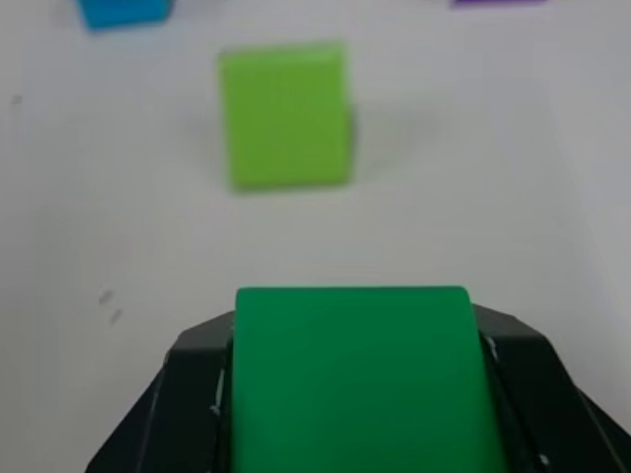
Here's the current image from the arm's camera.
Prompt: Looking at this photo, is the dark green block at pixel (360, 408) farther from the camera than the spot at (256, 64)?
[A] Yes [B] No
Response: B

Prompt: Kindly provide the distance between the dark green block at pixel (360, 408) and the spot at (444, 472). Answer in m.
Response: 0.011 meters

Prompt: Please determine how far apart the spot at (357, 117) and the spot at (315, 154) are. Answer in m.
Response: 0.024 meters

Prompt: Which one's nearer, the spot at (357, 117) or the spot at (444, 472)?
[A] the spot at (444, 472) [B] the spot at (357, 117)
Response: A

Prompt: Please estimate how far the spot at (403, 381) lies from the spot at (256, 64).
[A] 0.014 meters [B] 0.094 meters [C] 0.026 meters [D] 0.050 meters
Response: B

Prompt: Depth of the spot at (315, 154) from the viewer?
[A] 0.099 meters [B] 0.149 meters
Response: B

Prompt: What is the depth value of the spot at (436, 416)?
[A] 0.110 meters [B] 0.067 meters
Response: B

